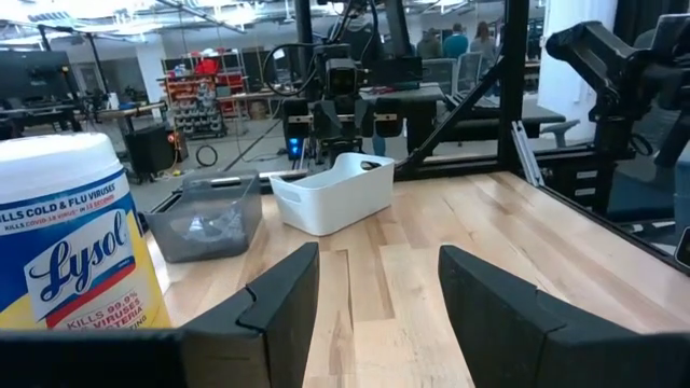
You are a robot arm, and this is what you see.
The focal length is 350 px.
Of the spot at column 346, row 361 and the spot at column 355, row 316, the one with the larger depth is the spot at column 355, row 316.
Of the spot at column 250, row 313 and the spot at column 202, row 295, the one with the larger depth is the spot at column 202, row 295.
Of the spot at column 436, row 189 and the spot at column 529, row 263, the one with the larger depth is the spot at column 436, row 189.
Seen from the camera, the spot at column 616, row 286 lies at a depth of 37.7 centimeters.
